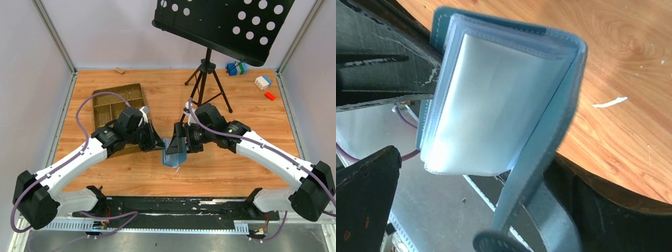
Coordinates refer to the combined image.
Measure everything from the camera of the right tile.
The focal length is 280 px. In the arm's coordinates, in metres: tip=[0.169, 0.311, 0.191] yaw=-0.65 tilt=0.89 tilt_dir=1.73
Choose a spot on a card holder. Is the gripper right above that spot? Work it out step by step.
Card holder: pixel (571, 90)
Where the gripper would land: (473, 151)
Error right in the image ≈ 0.044 m
Error up in the image ≈ 0.036 m
Image right, in the arm's axes = (cos(yaw), sin(yaw)) = (cos(-0.65), sin(-0.65)) = (0.796, -0.605)
Image up, in the arm's axes = (-sin(yaw), cos(yaw)) = (0.605, 0.796)
Move = error right × image right + error up × image up = 0.044 × (0.796, -0.605) + 0.036 × (0.605, 0.796) = (0.057, 0.002) m
Target = tip + move = (0.169, 0.311) + (0.057, 0.002) = (0.226, 0.313) m
Distance to move = √(0.057² + 0.002²) = 0.057 m
Lined up (within 0.02 m)? 0.057 ≥ 0.02, so no
